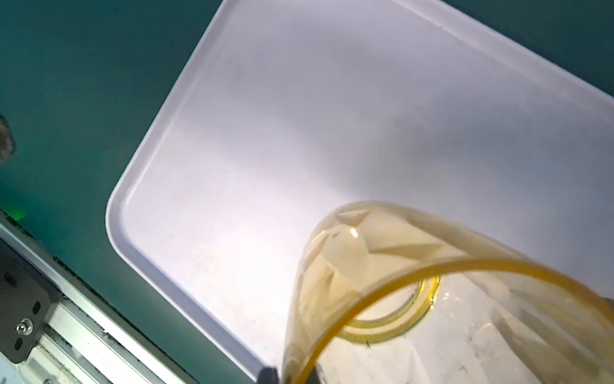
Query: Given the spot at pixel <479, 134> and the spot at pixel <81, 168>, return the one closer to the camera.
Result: spot at pixel <479, 134>
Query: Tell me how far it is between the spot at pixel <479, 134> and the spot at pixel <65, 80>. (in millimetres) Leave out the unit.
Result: 335
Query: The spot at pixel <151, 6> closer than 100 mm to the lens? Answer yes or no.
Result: no
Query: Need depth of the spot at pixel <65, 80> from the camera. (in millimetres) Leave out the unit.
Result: 304
